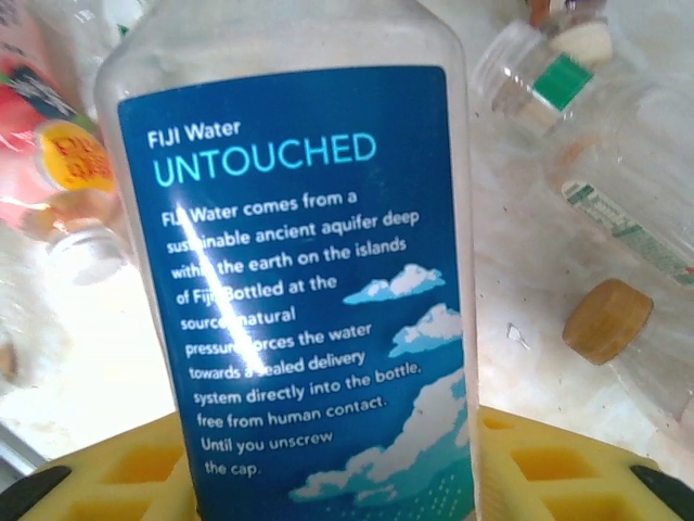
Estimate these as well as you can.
To centre the tan cap seen at [607, 320] by trimming the frame, which side should I trim, right or left?
left
In the OpenGL convention, where the camera looks down the negative z axis, which object has a z value nearer to zero, the tan cap seen at [607, 320] or the blue-labelled Fiji bottle seen at [304, 271]?
the blue-labelled Fiji bottle
Sweeping a vertical line from the image's left edge toward its right, would it reach the tan cap seen at [607, 320] before the blue-labelled Fiji bottle seen at [304, 271]?
no
